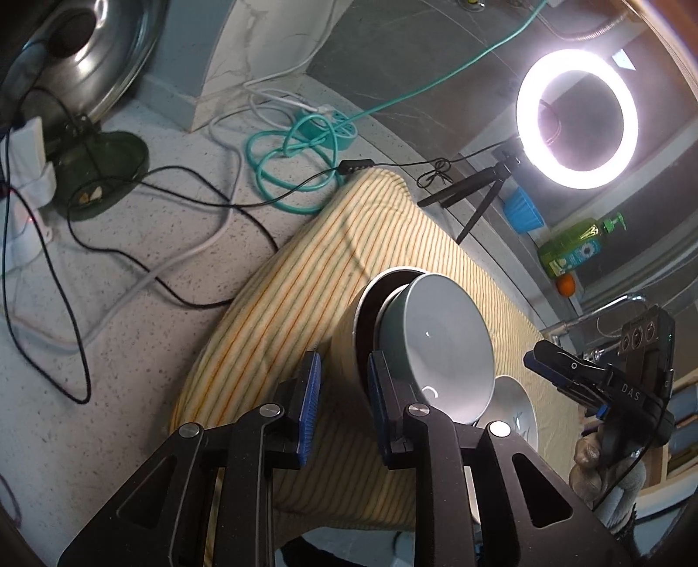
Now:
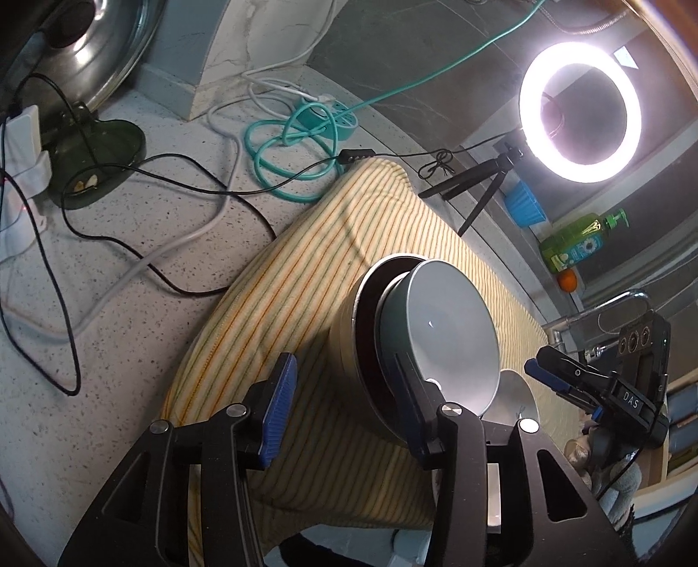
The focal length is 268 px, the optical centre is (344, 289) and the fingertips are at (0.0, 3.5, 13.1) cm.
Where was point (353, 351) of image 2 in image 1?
[354, 361]
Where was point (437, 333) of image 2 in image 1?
[434, 342]
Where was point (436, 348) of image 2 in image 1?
[433, 357]
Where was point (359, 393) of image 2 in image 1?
[359, 401]
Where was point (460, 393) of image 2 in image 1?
[456, 399]
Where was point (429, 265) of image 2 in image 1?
[426, 279]
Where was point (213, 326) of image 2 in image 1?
[220, 336]
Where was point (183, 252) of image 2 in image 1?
[188, 265]
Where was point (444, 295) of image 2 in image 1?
[441, 307]
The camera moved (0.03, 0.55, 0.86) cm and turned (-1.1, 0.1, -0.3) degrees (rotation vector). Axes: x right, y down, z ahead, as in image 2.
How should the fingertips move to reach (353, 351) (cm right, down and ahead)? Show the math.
Same point in image 1: (354, 361)
Lens distortion: small
Without the rotation = (354, 361) rotated by (1.1, -0.1, 0.3) degrees = (353, 356)
Disparity in y = 356 − 351 = 5 px, too small to triangulate
Depth by eye ≈ 14.2 cm
Right of the camera = (x − centre x) × depth ÷ focal length = (353 − 344) × 14.2 ÷ 268 = 0.5 cm
Down from the camera = (y − centre y) × depth ÷ focal length = (351 − 289) × 14.2 ÷ 268 = 3.3 cm
Offset = (right, down, depth) − fingertips = (0.5, 3.3, 14.2) − (0.0, 3.5, 13.1) = (0.5, -0.2, 1.1) cm
Between the fingers? maybe
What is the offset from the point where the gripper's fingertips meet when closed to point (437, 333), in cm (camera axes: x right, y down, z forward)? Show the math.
Same point in image 1: (434, 342)
Lens distortion: small
Without the rotation = (434, 342) rotated by (1.1, -0.1, 0.3) degrees = (433, 337)
Disparity in x = 433 − 437 = -4 px, too small to triangulate
Depth by eye ≈ 17.8 cm
Right of the camera ≈ 6.5 cm
Down from the camera ≈ 3.0 cm
Offset = (right, down, depth) − fingertips = (6.5, 3.0, 17.8) − (0.0, 3.5, 13.1) = (6.5, -0.5, 4.7) cm
Between the fingers? no
